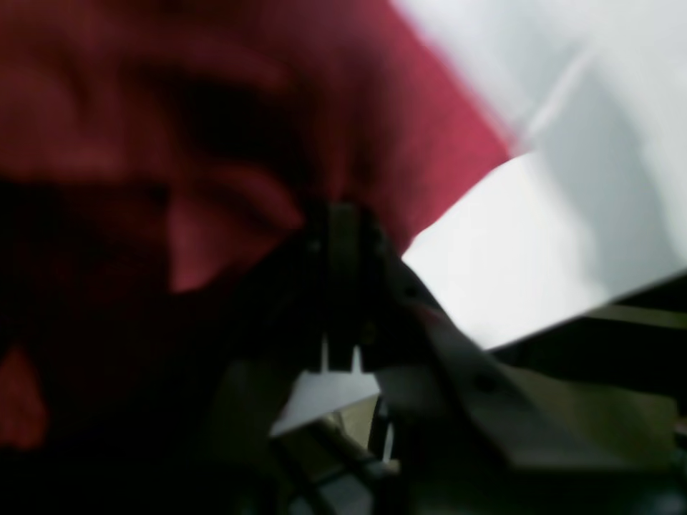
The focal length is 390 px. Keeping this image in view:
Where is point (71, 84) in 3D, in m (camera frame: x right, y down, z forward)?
(-0.080, -0.051, 0.113)

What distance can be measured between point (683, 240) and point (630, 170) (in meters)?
0.06

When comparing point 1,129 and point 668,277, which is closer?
point 1,129

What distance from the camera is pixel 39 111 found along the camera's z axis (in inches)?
4.35

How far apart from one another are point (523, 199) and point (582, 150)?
53mm

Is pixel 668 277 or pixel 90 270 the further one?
pixel 668 277

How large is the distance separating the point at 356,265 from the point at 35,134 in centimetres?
9.9

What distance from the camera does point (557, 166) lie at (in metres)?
0.19

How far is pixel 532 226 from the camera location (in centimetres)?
18.0

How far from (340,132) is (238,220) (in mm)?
48

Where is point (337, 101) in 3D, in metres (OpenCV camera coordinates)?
(-0.002, -0.056, 0.140)

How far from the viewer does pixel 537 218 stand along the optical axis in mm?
182

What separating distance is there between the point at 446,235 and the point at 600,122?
0.409 feet

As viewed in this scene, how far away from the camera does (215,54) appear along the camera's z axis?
12.5cm

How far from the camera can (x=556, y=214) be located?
0.19m

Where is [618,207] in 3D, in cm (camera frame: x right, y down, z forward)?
(14.6, -2.7, 20.7)

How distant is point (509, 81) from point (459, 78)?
0.03 m

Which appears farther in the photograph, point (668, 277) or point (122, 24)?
point (668, 277)

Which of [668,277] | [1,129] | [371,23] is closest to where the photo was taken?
[1,129]

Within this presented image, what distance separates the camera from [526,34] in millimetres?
192

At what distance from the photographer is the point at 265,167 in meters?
0.13

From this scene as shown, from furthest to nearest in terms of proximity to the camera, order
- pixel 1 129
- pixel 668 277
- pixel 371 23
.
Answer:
1. pixel 668 277
2. pixel 371 23
3. pixel 1 129

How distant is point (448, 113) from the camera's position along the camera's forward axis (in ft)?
0.52
